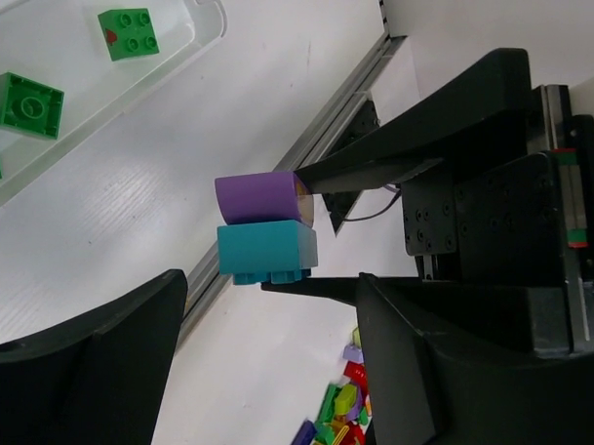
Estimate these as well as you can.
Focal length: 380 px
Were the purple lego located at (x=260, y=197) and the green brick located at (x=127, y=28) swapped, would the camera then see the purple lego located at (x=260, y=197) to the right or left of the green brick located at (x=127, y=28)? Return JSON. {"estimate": "left"}
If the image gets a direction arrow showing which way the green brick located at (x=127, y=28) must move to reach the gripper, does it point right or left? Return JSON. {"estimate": "right"}
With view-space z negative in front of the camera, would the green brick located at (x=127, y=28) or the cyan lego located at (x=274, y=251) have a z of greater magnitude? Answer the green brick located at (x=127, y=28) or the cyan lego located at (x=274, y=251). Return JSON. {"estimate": "the green brick"}
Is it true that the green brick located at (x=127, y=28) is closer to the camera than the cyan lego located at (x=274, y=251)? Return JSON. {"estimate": "no"}
